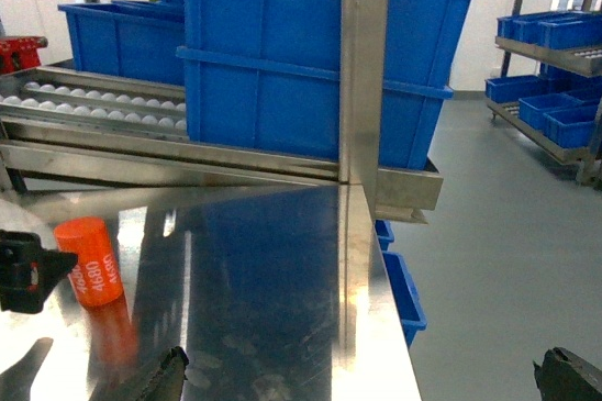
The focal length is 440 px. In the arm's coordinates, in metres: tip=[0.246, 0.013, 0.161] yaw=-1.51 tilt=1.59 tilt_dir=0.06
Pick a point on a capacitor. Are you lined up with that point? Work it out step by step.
Capacitor: at (93, 264)
Where the gripper would land if lowered straight down: below the picture
Error right in the picture ≈ -0.237 m
Error up in the picture ≈ 0.303 m
Picture right, in the arm's axes = (cos(yaw), sin(yaw)) = (cos(-1.51), sin(-1.51)) = (0.061, -0.998)
Picture up, in the arm's axes = (-sin(yaw), cos(yaw)) = (0.998, 0.061)
Move = error right × picture right + error up × picture up = -0.237 × (0.061, -0.998) + 0.303 × (0.998, 0.061) = (0.288, 0.255) m
Target = tip + move = (0.246, 0.013) + (0.288, 0.255) = (0.534, 0.268) m
Length of the move = √(0.288² + 0.255²) = 0.385 m
Lined up (within 0.02 m)? 0.385 ≥ 0.02, so no
